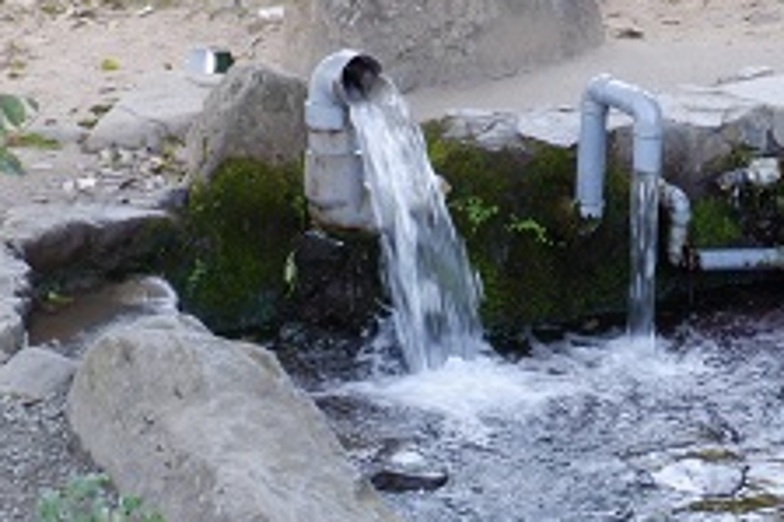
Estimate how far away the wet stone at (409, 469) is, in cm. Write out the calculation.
Endpoints: (368, 471), (449, 471)
Real size ≈ 23.9 cm
Size in pixels = 449 - 368 = 81 px
Focal length ≈ 2140 px
Distance from the camera = focal length × real size / size in pixels = 2140 × 23.9 / 81 = 631.4 cm
